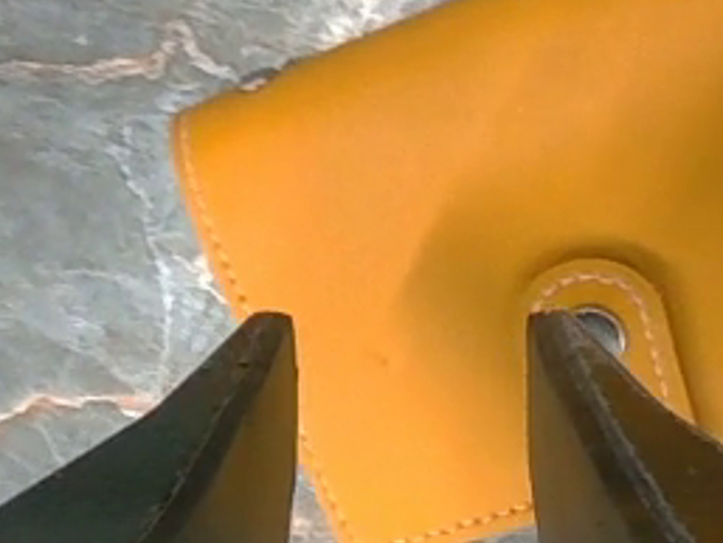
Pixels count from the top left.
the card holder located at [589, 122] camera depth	16.4 centimeters
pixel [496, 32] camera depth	16.6 centimeters
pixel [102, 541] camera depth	8.2 centimeters
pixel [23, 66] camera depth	21.0 centimeters
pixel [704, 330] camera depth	16.7 centimeters
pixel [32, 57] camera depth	20.9 centimeters
